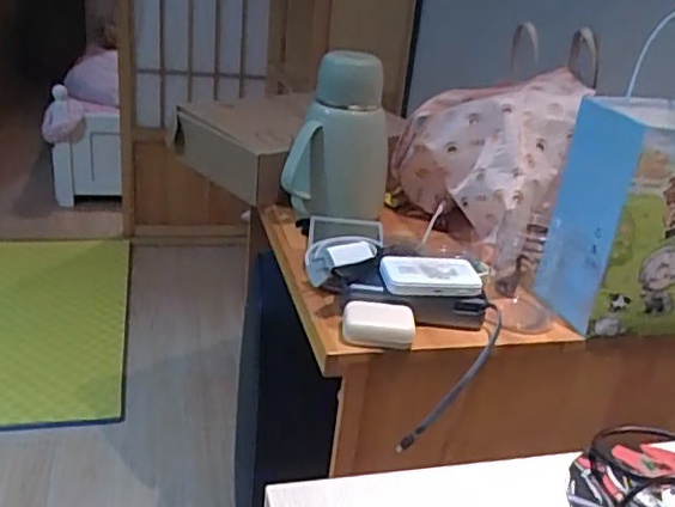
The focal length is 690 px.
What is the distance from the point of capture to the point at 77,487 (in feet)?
5.202

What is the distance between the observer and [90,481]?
160.8 centimetres

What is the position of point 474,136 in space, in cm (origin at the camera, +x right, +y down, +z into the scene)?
(19.6, -16.7, 98.2)

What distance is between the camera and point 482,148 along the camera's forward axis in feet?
3.206

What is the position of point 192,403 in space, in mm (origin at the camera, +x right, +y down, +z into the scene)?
(-398, 411, 1876)

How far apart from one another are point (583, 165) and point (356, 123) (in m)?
0.349

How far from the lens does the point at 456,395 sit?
2.411 ft

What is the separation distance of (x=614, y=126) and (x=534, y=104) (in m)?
0.268

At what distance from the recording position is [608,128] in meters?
0.716

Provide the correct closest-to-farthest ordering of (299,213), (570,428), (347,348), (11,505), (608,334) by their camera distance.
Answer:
1. (347,348)
2. (608,334)
3. (570,428)
4. (299,213)
5. (11,505)

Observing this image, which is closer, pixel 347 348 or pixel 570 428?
pixel 347 348

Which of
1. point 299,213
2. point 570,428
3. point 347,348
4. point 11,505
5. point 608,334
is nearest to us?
point 347,348

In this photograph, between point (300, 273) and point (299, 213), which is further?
point (299, 213)

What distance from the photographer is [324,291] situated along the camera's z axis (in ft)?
2.665

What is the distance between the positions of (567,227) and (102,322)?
1809 mm

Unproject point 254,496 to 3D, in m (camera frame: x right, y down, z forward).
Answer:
(-0.143, 0.418, 1.177)

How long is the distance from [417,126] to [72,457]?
3.953 ft

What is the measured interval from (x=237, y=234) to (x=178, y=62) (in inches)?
29.36

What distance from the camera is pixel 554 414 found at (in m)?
0.849

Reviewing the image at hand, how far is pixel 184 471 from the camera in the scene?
166.1cm

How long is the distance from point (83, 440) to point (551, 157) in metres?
1.372

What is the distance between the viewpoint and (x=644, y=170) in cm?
69.1

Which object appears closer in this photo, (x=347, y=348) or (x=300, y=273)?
(x=347, y=348)
